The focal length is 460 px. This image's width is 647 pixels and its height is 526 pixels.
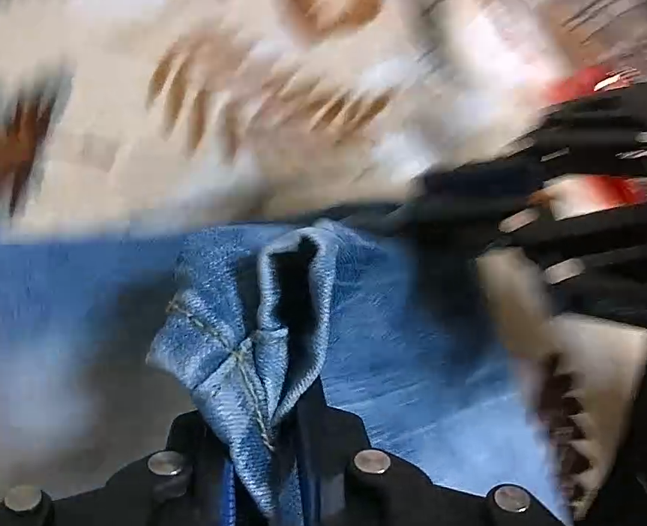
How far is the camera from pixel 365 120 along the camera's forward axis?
0.277m

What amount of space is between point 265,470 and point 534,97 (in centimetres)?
39.4

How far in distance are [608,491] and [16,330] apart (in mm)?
329

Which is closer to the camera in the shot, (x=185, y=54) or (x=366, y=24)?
(x=185, y=54)

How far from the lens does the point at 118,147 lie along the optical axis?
8.24 inches

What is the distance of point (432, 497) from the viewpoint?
0.243ft

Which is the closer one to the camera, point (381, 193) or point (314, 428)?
point (314, 428)

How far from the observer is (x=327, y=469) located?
0.278ft

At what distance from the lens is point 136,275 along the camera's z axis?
0.167 m

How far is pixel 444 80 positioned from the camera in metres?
0.297

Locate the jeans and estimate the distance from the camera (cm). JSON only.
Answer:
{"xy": [82, 311], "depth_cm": 15.0}

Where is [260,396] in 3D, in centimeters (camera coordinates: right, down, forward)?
(-1.4, 3.0, 10.1)

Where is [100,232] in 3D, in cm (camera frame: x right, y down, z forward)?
(-9.8, -1.3, 18.5)

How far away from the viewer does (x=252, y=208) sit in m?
0.219

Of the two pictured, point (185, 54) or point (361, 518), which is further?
point (185, 54)

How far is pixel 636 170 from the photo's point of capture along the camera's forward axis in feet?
0.503

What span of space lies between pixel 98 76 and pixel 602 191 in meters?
0.390

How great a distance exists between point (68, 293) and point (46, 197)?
0.209 ft
